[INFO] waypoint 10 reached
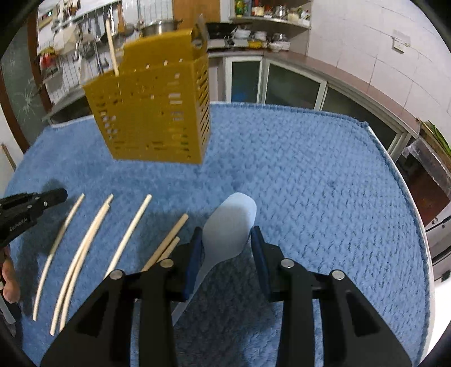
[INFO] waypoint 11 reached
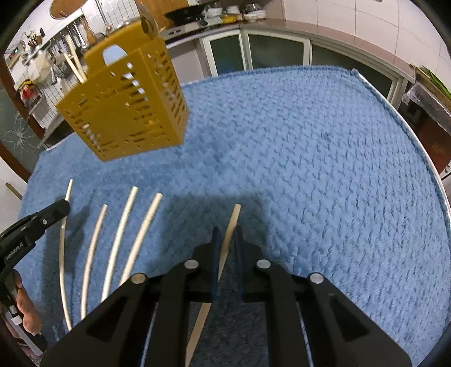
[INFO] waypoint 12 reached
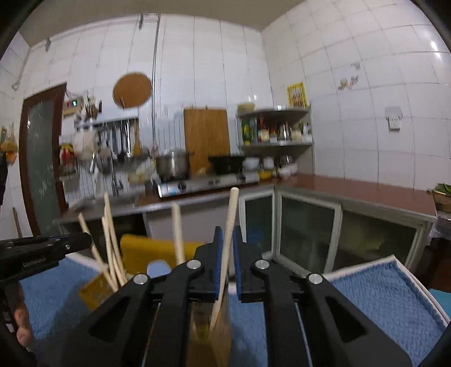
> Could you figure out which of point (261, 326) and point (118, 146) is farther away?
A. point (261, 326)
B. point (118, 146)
B
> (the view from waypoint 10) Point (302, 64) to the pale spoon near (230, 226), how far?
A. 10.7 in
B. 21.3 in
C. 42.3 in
C
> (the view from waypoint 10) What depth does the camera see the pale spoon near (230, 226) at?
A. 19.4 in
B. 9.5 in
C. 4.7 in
C
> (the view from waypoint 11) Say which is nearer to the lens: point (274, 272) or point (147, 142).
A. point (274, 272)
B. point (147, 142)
A
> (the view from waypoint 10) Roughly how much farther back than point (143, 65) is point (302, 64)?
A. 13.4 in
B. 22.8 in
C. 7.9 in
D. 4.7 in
B
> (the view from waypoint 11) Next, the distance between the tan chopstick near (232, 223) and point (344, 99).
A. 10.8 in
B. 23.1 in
A
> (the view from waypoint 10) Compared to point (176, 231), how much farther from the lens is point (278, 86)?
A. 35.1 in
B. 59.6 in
A
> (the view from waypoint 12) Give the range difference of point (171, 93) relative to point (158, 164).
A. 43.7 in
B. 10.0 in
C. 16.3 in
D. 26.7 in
B
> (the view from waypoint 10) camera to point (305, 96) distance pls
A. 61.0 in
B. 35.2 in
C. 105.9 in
B
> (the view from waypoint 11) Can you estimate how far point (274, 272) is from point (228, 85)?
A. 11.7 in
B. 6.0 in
A
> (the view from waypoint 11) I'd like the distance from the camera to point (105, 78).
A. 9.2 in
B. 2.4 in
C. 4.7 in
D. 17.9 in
C
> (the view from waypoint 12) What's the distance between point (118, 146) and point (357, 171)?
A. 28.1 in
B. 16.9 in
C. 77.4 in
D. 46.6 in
C
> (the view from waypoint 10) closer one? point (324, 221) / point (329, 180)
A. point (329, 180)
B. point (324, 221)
B
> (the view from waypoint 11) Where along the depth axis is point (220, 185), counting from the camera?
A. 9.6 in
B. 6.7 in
B
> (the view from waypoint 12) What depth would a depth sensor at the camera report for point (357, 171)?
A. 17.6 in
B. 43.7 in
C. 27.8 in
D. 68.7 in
B
